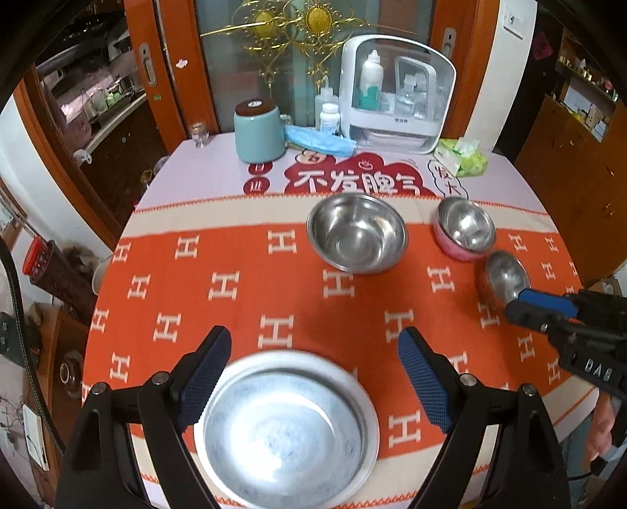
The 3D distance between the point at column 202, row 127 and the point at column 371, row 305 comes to 63 cm.
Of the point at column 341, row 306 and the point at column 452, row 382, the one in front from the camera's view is the point at column 452, row 382.
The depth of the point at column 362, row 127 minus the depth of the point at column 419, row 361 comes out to 40 cm.
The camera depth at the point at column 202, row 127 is 54 cm.
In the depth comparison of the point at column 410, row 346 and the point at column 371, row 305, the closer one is the point at column 410, row 346.
